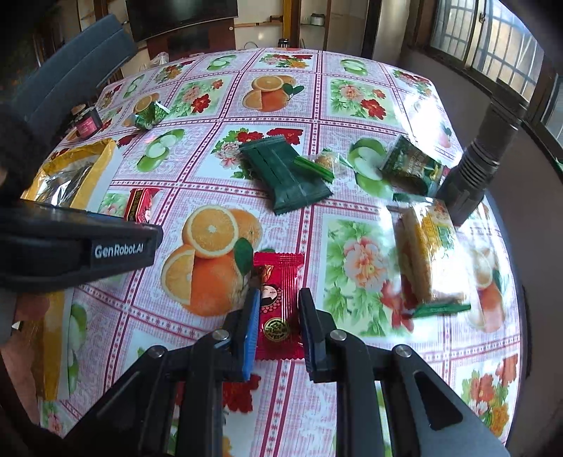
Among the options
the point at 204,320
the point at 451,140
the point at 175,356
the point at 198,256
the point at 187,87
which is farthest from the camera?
the point at 187,87

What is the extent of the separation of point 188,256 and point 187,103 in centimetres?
25.8

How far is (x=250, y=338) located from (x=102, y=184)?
0.23 m

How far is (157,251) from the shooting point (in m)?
0.15

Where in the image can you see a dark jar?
(86, 123)

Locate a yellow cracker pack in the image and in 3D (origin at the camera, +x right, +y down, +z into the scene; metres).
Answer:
(430, 249), at (0.110, 0.009, 0.130)

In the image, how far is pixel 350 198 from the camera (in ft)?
0.58

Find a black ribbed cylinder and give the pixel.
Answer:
(471, 176)

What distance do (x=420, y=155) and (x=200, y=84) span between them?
333 millimetres

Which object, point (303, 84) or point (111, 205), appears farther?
point (303, 84)

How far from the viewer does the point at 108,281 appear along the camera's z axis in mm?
136

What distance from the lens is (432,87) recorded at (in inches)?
10.23

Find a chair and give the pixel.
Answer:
(70, 69)

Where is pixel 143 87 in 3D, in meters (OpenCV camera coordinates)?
(-0.291, -0.323, 0.314)

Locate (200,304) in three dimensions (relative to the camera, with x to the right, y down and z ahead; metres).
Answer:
(-0.052, 0.044, 0.131)

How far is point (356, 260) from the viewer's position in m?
0.15

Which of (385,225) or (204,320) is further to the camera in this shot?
(385,225)

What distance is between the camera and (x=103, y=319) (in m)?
0.12

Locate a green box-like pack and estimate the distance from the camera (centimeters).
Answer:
(409, 165), 18.1 centimeters

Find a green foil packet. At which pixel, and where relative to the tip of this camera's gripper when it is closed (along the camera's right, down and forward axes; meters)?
(150,114), offset (-0.181, -0.210, 0.099)

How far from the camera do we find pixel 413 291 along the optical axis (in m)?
0.13

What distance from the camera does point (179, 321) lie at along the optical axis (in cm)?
12.5

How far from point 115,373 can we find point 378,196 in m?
0.26
